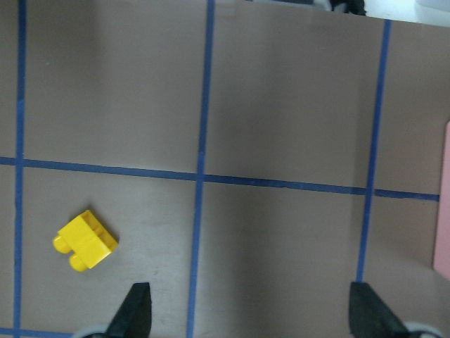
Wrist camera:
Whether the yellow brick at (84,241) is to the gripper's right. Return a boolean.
False

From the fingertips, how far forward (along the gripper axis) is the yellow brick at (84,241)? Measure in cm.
About 24.9 cm.

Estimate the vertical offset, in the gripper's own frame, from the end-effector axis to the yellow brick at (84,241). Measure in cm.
6.2 cm down.

